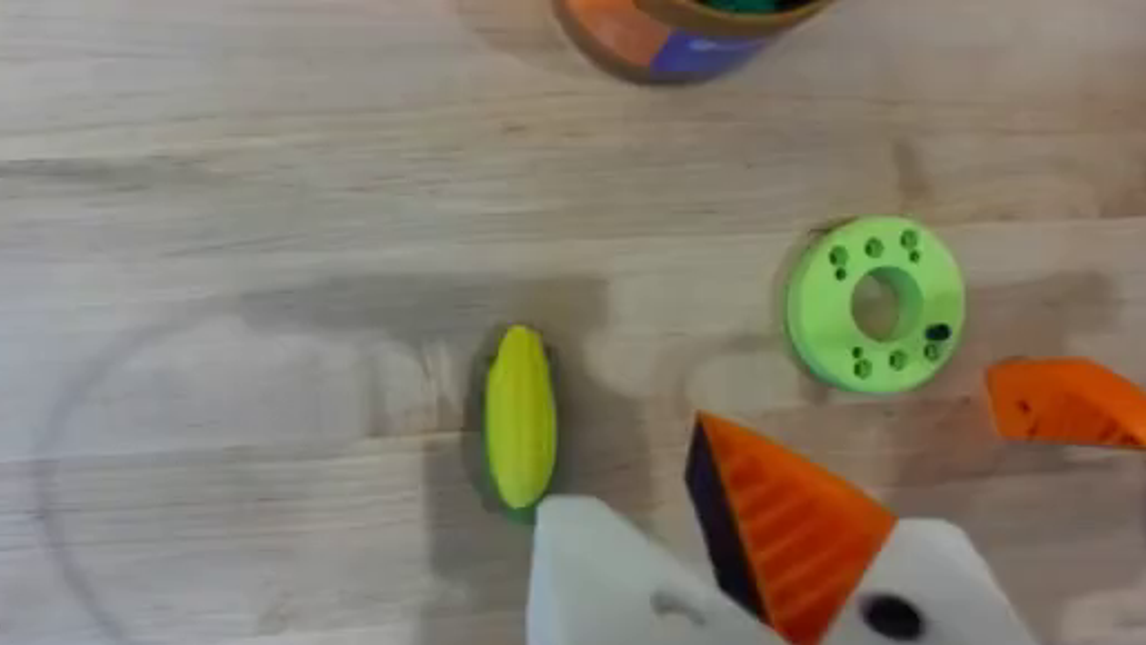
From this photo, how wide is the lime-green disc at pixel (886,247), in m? Around 0.09 m
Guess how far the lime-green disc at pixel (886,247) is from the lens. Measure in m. Around 0.40 m
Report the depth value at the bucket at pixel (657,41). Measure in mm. Around 343 mm
